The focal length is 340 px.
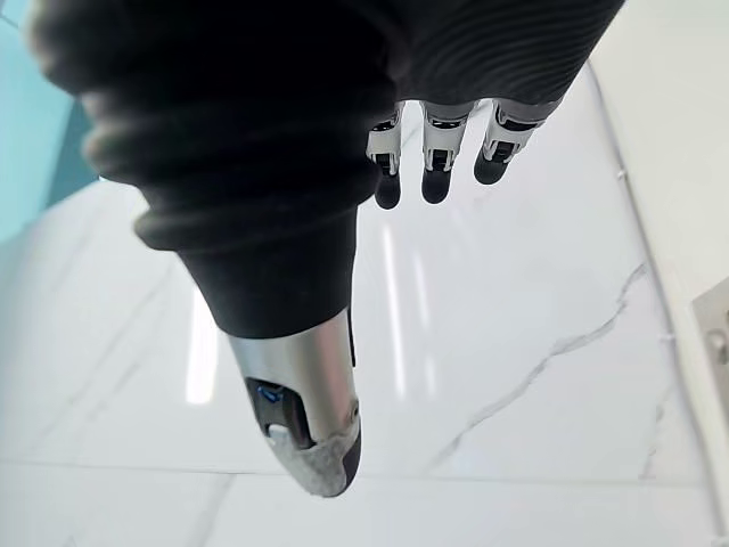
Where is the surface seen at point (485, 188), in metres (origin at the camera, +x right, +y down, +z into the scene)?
(0.201, -0.151, 0.532)

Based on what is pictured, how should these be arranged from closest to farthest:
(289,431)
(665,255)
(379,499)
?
(289,431) → (665,255) → (379,499)

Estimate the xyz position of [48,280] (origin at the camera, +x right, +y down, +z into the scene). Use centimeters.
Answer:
(-82.2, -1.4, 91.7)

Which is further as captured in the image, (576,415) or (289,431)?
(576,415)

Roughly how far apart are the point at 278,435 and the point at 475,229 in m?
0.512

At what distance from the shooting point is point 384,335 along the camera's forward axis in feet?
1.801

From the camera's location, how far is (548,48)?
2.45 inches

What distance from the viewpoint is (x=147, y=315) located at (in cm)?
69.8

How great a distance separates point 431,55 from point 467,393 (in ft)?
1.578

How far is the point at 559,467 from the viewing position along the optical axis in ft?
1.360

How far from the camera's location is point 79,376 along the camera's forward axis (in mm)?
748

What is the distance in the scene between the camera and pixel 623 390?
40.1 cm

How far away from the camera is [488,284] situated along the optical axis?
498mm

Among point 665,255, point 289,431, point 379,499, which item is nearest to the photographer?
point 289,431

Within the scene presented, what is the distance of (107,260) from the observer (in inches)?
32.03

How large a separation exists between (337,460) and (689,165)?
0.422m

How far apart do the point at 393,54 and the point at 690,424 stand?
51.5cm

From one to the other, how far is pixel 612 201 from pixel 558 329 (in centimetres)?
17.6

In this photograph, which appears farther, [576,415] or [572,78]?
[576,415]

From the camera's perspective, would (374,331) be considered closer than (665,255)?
No

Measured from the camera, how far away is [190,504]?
1.745ft

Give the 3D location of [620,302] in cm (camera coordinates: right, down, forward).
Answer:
(32.2, 2.0, 41.9)

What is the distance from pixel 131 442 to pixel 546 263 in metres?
0.754
